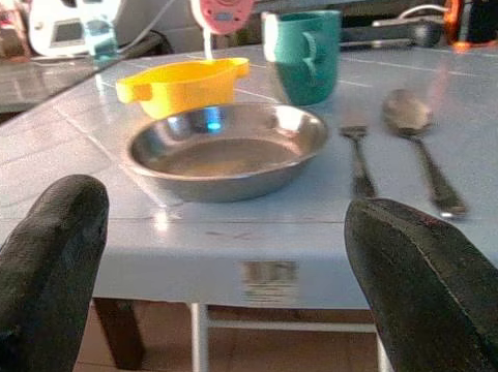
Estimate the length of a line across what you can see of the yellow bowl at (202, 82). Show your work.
Real span ≈ 14.1 cm
Edge pixels: (122, 101), (247, 72)
Span in the image = √((247 - 122)² + (101 - 72)²) = 128 px
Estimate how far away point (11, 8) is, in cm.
125.6
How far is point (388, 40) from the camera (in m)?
0.704
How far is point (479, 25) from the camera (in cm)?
64.4
